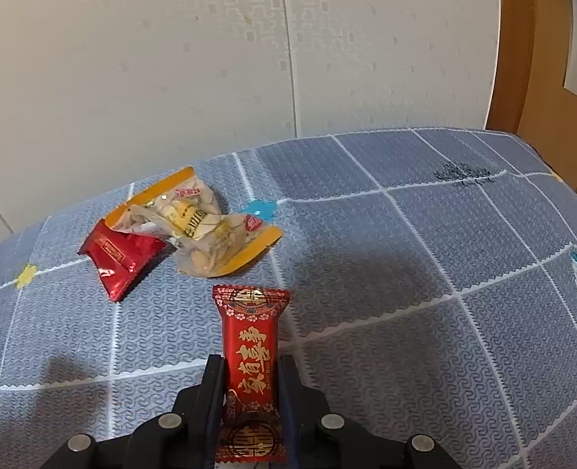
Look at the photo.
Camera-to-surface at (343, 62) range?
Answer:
11.9 inches
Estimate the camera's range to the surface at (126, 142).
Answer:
10.9 inches
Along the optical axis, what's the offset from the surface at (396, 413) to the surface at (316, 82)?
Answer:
7.7 inches
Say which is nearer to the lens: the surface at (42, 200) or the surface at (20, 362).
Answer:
the surface at (20, 362)
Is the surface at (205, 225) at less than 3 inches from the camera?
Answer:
no
